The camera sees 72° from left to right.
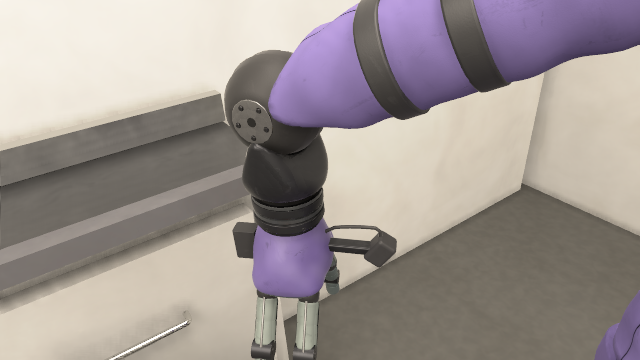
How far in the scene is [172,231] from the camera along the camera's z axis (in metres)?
1.010

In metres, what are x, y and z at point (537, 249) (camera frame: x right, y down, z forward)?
(1.063, 0.340, 2.154)

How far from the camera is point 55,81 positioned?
1.041 metres

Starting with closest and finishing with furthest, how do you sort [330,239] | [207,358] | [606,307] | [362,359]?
1. [330,239]
2. [207,358]
3. [362,359]
4. [606,307]

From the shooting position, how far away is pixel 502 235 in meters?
2.260

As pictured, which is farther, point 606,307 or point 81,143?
point 606,307

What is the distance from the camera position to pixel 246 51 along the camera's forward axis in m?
1.283

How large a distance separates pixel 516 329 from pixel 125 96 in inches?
64.73

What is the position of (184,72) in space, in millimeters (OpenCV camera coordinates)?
(-371, -294, 1205)

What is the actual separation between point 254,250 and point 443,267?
1.854 m

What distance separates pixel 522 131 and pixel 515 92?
28.2 cm

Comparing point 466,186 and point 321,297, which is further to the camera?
point 466,186

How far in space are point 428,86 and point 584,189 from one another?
251.3 centimetres

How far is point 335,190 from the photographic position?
172.6 cm

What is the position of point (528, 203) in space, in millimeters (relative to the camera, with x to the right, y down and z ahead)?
(1176, 133, 2485)

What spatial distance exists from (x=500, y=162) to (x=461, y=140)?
42.4cm

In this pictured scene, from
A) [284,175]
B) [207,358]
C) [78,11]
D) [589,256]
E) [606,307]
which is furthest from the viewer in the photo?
[589,256]

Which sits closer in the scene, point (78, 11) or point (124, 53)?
point (78, 11)

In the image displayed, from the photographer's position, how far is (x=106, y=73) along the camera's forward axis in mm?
1096

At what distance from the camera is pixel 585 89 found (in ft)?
7.139

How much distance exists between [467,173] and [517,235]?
41.6 centimetres

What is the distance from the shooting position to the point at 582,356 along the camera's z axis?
64.51 inches

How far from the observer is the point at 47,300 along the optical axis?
85.9cm
